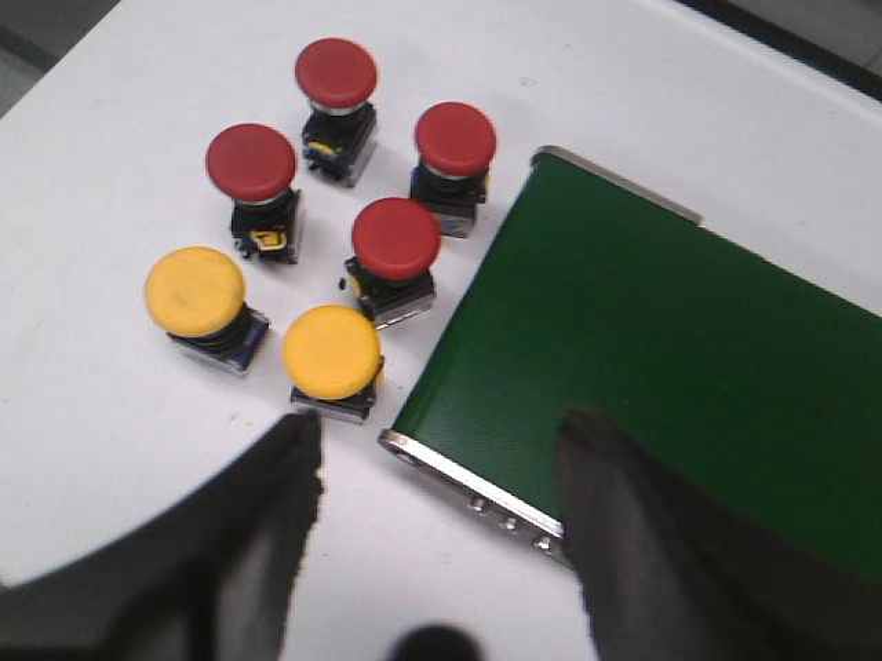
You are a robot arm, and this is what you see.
1. Is the yellow cap at (x=195, y=289) narrow enough for a 0.6 inches grip?
No.
2. Which is it in the photo: is the red button at (x=396, y=237) to the left or to the right of the yellow cap at (x=195, y=289)?
right
3. Would the gripper, opening to 3 inches, be wide enough for the red button at (x=396, y=237)?
Yes.
